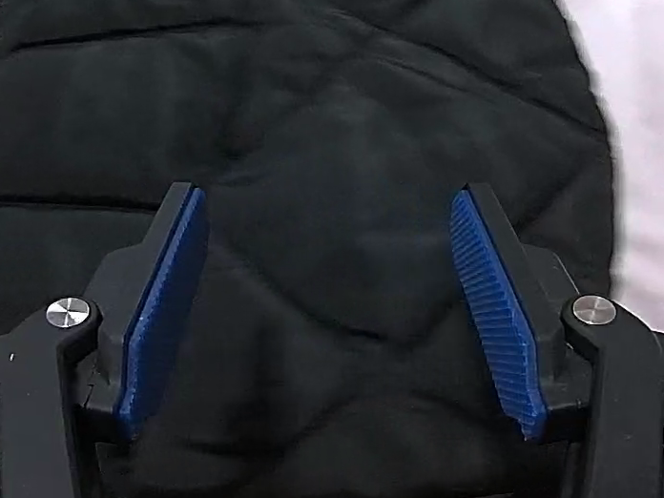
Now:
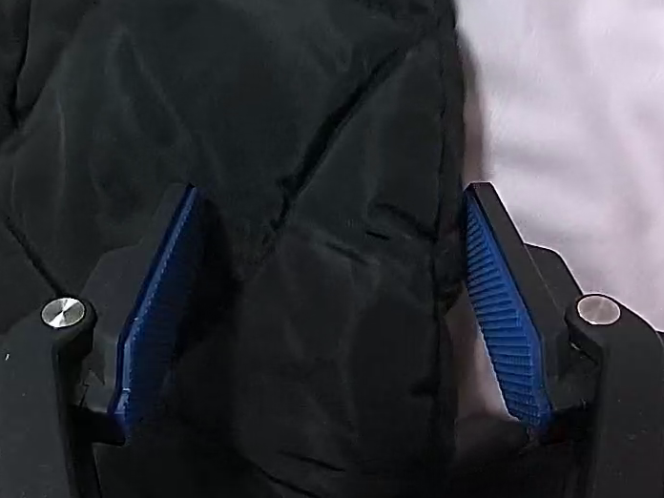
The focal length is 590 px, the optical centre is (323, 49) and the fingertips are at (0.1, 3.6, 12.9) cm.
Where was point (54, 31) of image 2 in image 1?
[280, 94]
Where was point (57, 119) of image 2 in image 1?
[305, 164]
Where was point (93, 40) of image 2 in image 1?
[328, 112]
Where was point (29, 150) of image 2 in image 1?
[261, 188]
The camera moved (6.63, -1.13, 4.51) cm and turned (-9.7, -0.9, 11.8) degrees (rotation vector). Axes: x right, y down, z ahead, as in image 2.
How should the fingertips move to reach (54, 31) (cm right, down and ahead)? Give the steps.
In image 1: (280, 94)
Lens distortion: too large to triangulate
Estimated depth: about 16.5 cm
Right of the camera: about -8.1 cm
Down from the camera: about -0.5 cm
Offset = (right, down, depth) - fingertips = (-8.1, -0.5, 16.5) - (0.1, 3.6, 12.9) = (-8.2, -4.1, 3.6) cm
Between the fingers? no
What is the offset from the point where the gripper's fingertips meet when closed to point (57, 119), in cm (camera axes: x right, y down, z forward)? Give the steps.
In image 1: (305, 164)
Lens distortion: too large to triangulate
Estimated depth: about 13.5 cm
Right of the camera: about -6.6 cm
Down from the camera: about 1.7 cm
Offset = (right, down, depth) - fingertips = (-6.6, 1.7, 13.5) - (0.1, 3.6, 12.9) = (-6.7, -1.9, 0.6) cm
Between the fingers? no
